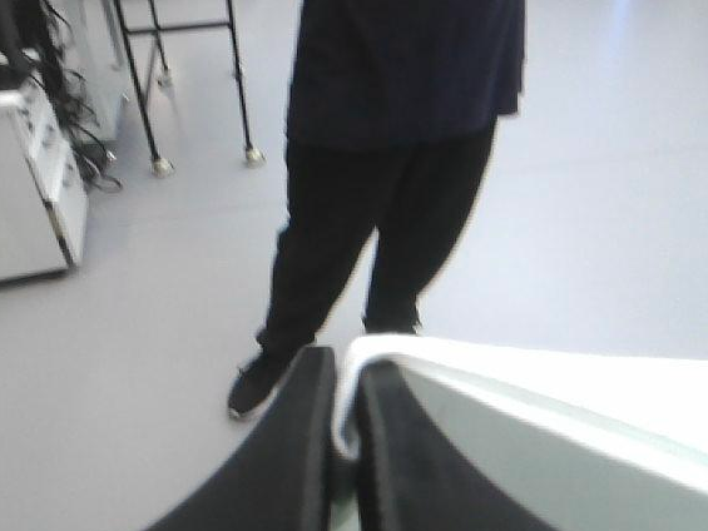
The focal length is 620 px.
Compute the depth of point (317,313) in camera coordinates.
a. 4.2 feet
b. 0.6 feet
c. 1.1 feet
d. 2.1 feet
a. 4.2 feet
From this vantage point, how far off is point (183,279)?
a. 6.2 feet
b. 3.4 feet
a. 6.2 feet
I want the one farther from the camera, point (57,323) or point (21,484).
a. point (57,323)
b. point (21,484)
a. point (57,323)
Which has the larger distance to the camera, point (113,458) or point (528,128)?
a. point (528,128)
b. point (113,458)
a. point (528,128)
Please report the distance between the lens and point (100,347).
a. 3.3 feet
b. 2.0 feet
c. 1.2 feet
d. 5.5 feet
d. 5.5 feet
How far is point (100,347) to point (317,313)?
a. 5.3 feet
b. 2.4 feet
b. 2.4 feet
